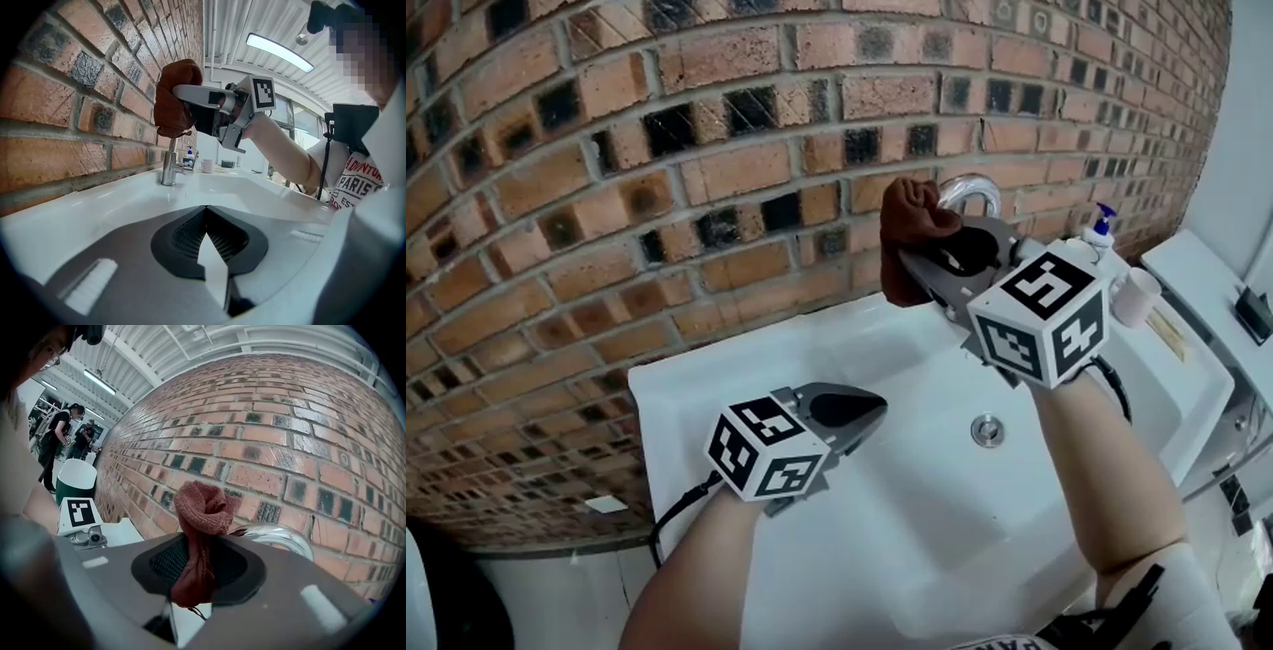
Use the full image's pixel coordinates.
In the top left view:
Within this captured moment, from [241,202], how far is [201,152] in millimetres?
1042

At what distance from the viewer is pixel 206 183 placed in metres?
0.530

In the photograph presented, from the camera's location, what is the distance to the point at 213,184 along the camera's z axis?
0.539 meters

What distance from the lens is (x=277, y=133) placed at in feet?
0.529

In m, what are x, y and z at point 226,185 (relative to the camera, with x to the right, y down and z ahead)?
(0.139, 0.143, 0.550)

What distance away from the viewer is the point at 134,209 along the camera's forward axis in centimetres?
13.6

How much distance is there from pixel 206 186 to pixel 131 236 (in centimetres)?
51.9

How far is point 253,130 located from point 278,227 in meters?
0.183

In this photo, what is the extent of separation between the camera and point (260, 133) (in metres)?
0.177

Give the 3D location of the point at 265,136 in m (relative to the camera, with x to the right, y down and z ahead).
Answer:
(0.128, -0.052, 0.173)

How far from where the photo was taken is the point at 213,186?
541 mm

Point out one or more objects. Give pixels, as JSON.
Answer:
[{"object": "cloth", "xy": [172, 97]}]

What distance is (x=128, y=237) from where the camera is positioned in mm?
33

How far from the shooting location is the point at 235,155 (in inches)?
55.70
